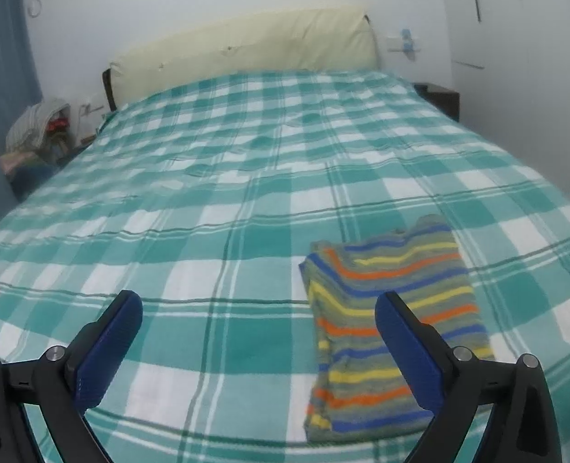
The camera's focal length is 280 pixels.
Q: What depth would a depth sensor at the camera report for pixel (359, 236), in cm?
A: 39.6
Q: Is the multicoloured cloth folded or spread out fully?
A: It looks folded
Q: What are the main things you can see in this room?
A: Bed, checked bedcover, striped cloth, covered headboard, gripper fingers
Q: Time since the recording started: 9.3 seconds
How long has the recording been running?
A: 9.3 seconds
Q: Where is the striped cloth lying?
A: The striped cloth is lying on top of the checked bedcover on the bed.
